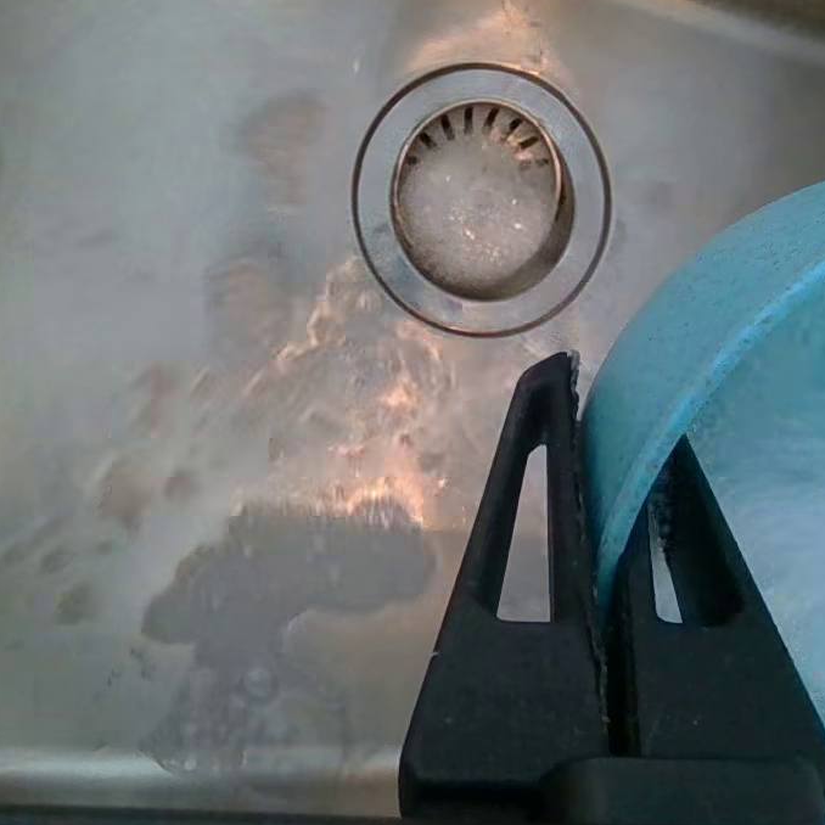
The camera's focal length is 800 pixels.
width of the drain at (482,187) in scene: 11 cm
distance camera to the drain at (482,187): 34 cm
